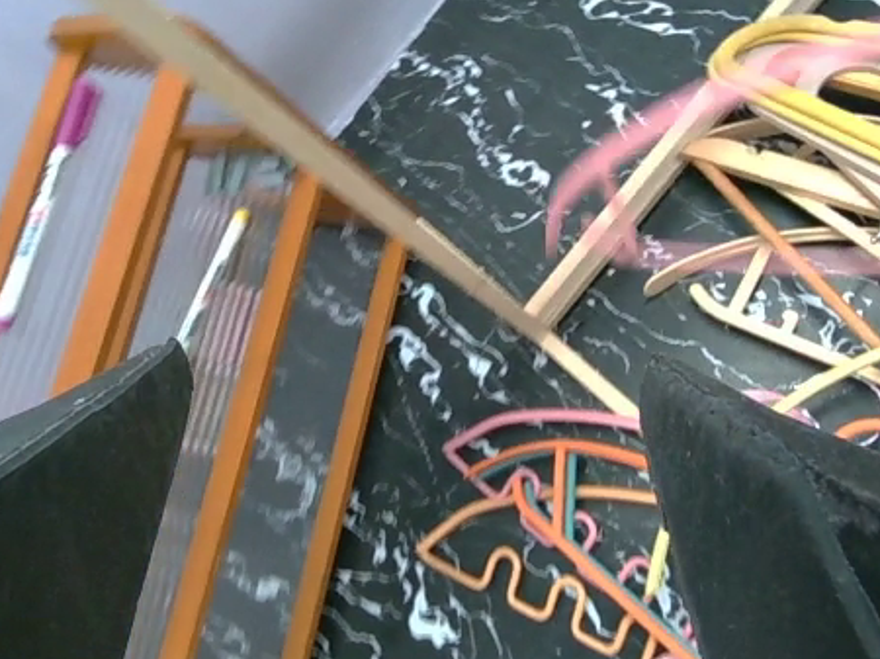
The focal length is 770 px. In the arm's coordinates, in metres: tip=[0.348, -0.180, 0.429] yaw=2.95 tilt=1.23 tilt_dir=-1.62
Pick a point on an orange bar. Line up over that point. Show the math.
Orange bar: at (251, 390)
Spot straight below the gripper: (652, 481)
Offset right in the image ≈ -0.220 m
Offset up in the image ≈ 0.050 m
Image right, in the arm's axes = (cos(yaw), sin(yaw)) = (cos(2.95), sin(2.95)) = (-0.982, 0.190)
Image up, in the arm's axes = (-sin(yaw), cos(yaw)) = (-0.190, -0.982)
Move = offset right × image right + offset up × image up = -0.220 × (-0.982, 0.190) + 0.050 × (-0.190, -0.982) = (0.207, -0.091) m
Goal = tip + move = (0.348, -0.180) + (0.207, -0.091) = (0.555, -0.271) m
Length of the move = √(0.207² + (-0.091)²) = 0.226 m
Already lined up (within 0.02 m)? 0.226 ≥ 0.02, so no
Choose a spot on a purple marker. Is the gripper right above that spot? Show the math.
Purple marker: at (83, 106)
Spot straight below the gripper: (652, 481)
Offset right in the image ≈ -0.249 m
Offset up in the image ≈ 0.184 m
Image right, in the arm's axes = (cos(yaw), sin(yaw)) = (cos(2.95), sin(2.95)) = (-0.982, 0.190)
Image up, in the arm's axes = (-sin(yaw), cos(yaw)) = (-0.190, -0.982)
Move = offset right × image right + offset up × image up = -0.249 × (-0.982, 0.190) + 0.184 × (-0.190, -0.982) = (0.210, -0.228) m
Goal = tip + move = (0.348, -0.180) + (0.210, -0.228) = (0.558, -0.408) m
Length of the move = √(0.210² + (-0.228)²) = 0.310 m
Lined up (within 0.02 m)? 0.310 ≥ 0.02, so no
